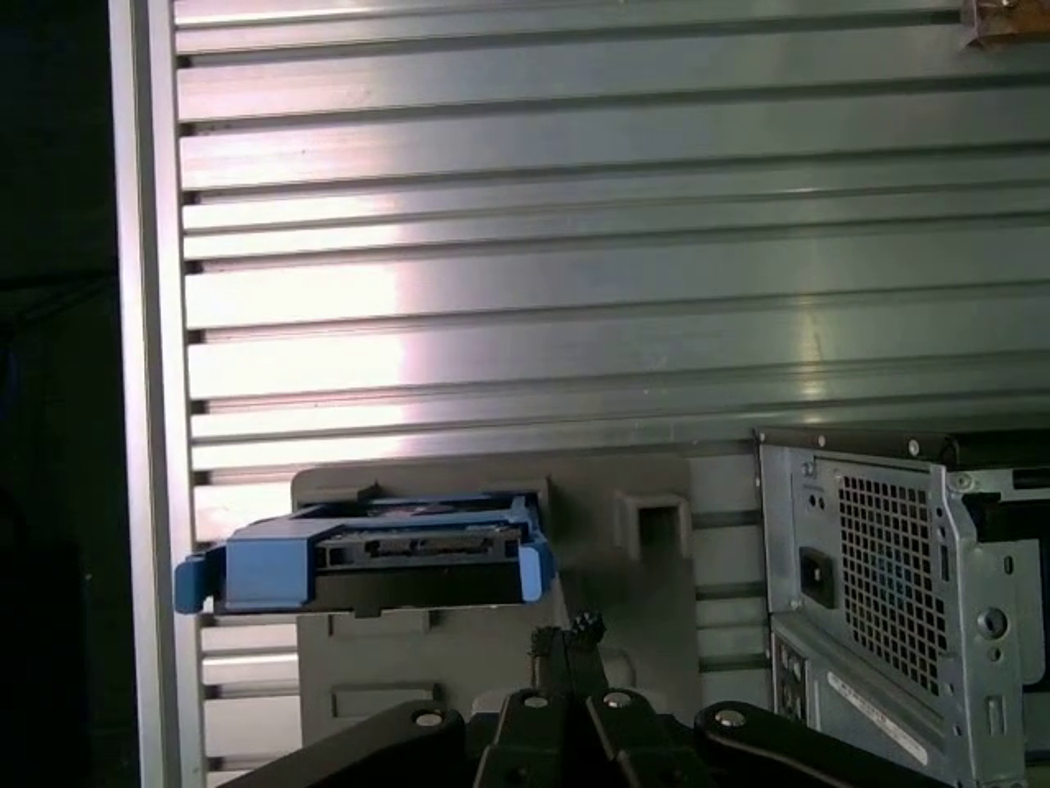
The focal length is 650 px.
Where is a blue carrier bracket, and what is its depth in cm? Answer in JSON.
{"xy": [406, 545], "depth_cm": 20.8}
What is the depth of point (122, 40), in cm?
37.0
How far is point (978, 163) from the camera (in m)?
0.364
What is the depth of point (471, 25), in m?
0.366
